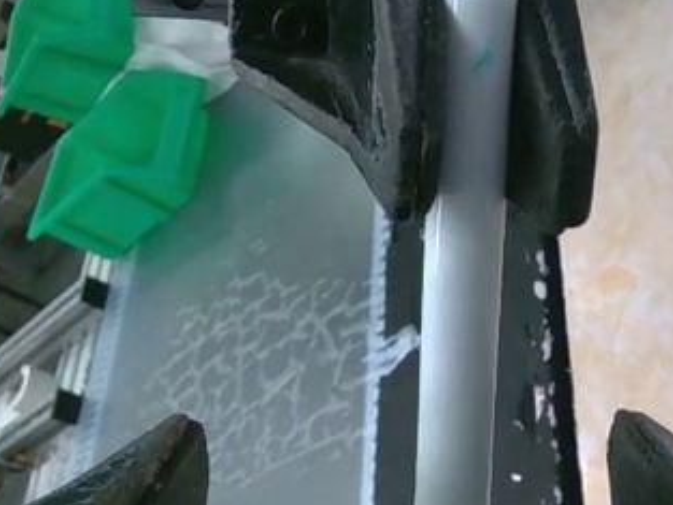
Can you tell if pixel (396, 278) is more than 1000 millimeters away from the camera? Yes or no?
No
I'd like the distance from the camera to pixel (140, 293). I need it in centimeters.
I'd say 84.5 centimeters.
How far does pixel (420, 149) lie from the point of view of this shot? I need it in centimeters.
The camera is 10.5 centimeters from pixel (420, 149).
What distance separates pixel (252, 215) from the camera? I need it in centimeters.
73.5 centimeters.
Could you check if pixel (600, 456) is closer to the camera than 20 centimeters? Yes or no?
No
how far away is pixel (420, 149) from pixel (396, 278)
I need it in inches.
About 17.4 inches.
